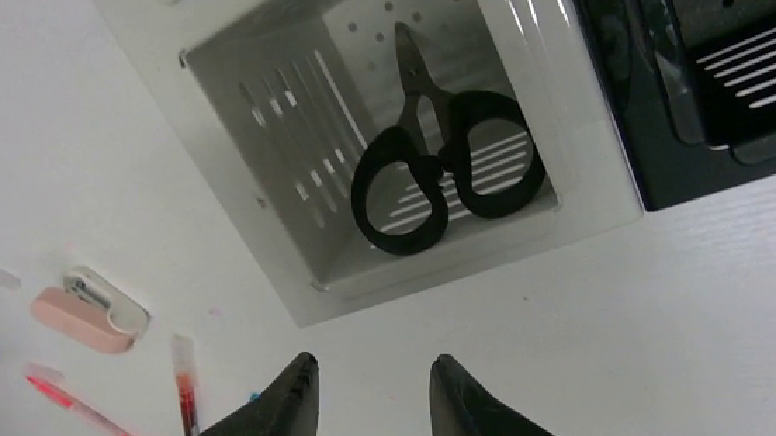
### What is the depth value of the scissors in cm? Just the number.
17.3

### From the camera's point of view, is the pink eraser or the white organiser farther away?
pink eraser

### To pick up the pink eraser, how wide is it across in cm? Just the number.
2.4

